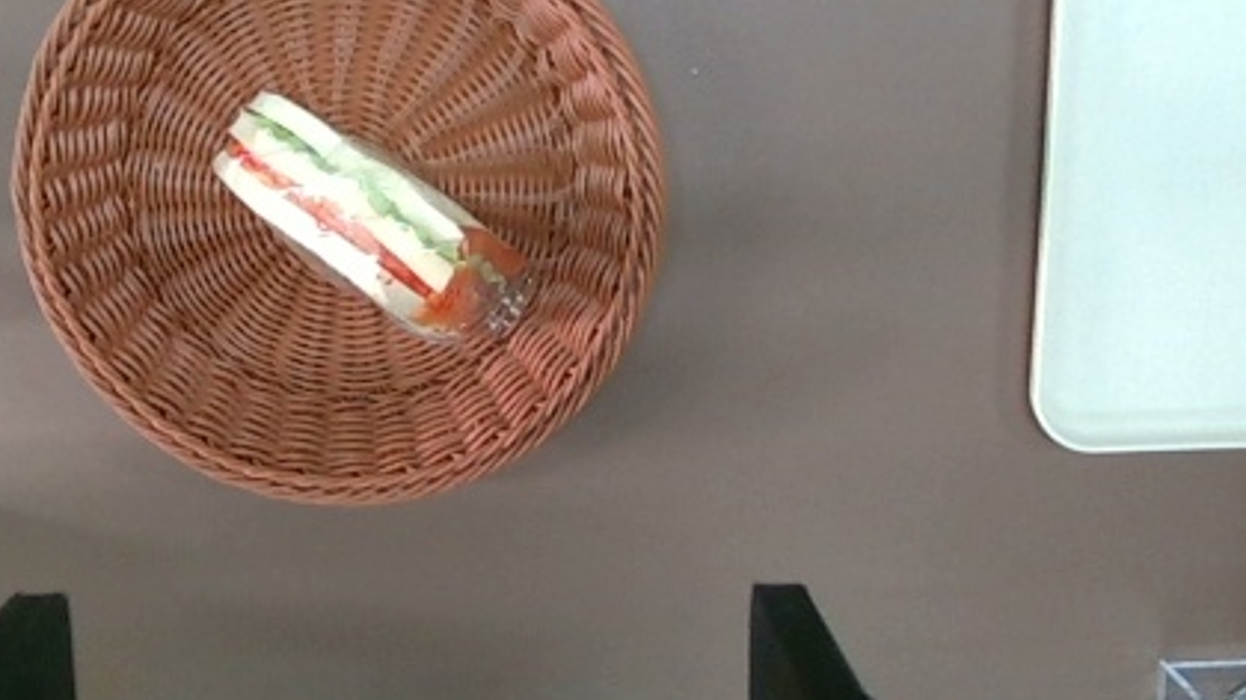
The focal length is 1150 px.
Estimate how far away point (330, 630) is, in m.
0.62
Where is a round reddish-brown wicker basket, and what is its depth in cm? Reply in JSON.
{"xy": [126, 301], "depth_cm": 55.9}
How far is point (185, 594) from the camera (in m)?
0.62
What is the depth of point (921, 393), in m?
0.59
